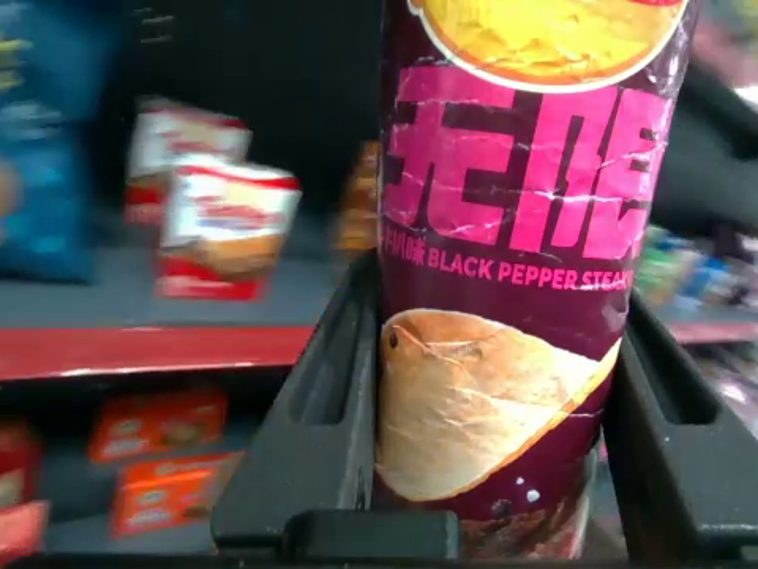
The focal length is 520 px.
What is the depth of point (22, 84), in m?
0.40
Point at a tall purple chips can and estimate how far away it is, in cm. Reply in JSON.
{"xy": [506, 237], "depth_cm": 7.9}
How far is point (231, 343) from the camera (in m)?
0.50
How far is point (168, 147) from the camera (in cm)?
55.7
